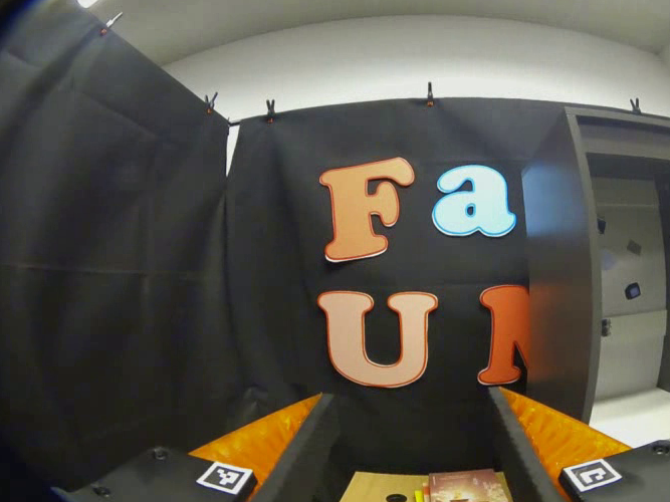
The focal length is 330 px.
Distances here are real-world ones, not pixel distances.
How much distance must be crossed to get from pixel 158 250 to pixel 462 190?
0.810m

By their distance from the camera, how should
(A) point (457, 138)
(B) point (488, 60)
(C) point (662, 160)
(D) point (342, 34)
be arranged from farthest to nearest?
(D) point (342, 34) → (B) point (488, 60) → (A) point (457, 138) → (C) point (662, 160)

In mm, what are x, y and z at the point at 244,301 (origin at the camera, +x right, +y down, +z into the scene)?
(-276, 169, 931)

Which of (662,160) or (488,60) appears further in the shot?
(488,60)

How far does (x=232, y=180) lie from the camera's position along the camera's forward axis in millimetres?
990

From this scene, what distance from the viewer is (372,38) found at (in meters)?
1.347

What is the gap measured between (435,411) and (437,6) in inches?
85.45

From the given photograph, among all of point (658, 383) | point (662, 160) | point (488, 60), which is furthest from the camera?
point (488, 60)

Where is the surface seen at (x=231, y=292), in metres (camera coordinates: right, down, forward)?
(-0.318, 0.140, 0.936)

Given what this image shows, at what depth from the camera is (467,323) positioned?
0.746 metres

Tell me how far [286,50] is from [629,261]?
191.4 centimetres

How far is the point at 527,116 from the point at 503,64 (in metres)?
0.665

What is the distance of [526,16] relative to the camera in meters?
1.124

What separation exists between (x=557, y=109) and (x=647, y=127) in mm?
594

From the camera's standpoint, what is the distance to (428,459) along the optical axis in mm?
732

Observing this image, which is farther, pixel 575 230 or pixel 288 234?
pixel 288 234

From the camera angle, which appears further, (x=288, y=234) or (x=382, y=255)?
(x=288, y=234)

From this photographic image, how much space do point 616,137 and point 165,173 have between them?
954mm

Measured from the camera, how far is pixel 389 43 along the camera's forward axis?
4.304 ft

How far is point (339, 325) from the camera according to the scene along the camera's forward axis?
2.850ft

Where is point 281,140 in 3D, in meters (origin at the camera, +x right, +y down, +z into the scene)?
(-0.192, -0.413, 1.009)

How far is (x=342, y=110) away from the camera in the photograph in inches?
38.66

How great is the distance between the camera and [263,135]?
1012mm
